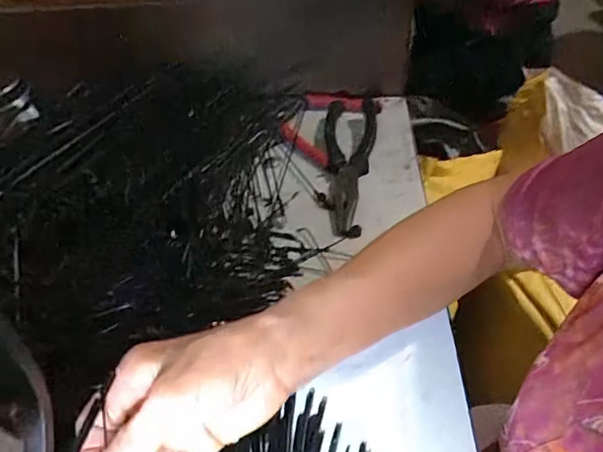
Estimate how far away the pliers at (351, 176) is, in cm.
48.3
